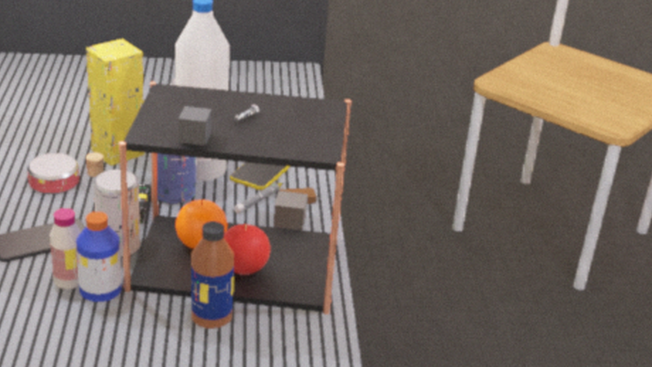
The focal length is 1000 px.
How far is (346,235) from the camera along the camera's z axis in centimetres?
281.8

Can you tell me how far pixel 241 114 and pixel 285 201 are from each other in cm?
25.0

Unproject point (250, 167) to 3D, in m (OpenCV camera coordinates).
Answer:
(-0.133, -0.027, 1.748)

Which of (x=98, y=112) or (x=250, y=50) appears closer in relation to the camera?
(x=98, y=112)

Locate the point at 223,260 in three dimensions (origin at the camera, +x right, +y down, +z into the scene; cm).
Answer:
(-13.7, 10.2, 133.2)

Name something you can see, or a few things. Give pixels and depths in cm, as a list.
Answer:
- can (53, 173): 163.1 cm
- block (194, 125): 130.7 cm
- bottle (98, 260): 137.2 cm

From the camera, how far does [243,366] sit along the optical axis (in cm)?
132.0

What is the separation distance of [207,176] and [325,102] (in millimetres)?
344

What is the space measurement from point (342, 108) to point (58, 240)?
44.5 centimetres

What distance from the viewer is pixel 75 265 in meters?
1.42

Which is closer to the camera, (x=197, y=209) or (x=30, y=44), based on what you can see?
(x=197, y=209)

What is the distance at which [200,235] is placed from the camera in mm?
1478

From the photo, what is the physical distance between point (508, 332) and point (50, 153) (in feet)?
4.28

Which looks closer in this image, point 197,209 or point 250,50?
point 197,209

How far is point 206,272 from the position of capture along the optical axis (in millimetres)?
1332

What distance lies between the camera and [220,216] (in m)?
1.50

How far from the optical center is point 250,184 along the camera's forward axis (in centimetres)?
170.3

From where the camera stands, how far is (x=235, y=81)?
206.2 centimetres
